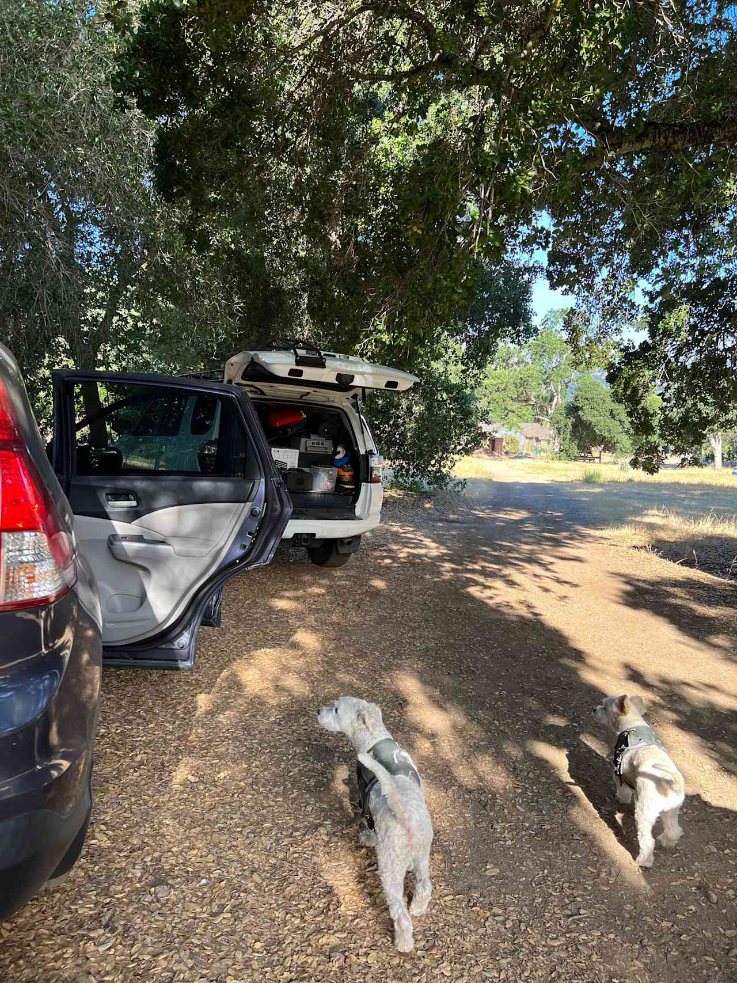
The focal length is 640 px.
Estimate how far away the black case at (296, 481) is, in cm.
681.6
